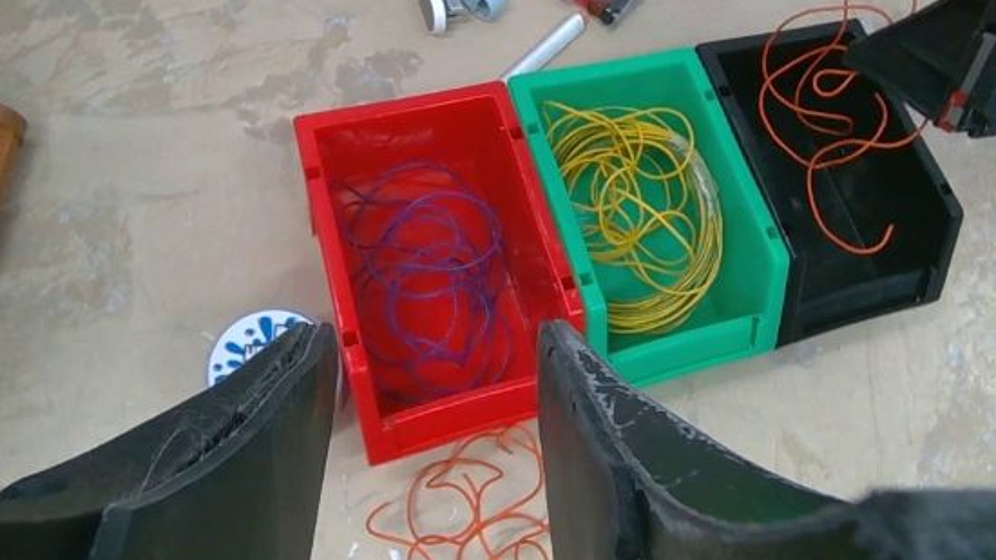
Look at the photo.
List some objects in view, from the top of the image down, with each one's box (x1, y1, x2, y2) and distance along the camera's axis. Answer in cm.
1. white marker: [502, 13, 585, 80]; 54.7 cm
2. black plastic bin: [697, 24, 963, 346]; 48.8 cm
3. green plastic bin: [509, 49, 790, 384]; 44.2 cm
4. red plastic bin: [295, 83, 585, 464]; 45.2 cm
5. yellow cable: [543, 101, 723, 333]; 40.5 cm
6. purple string: [340, 161, 511, 404]; 46.6 cm

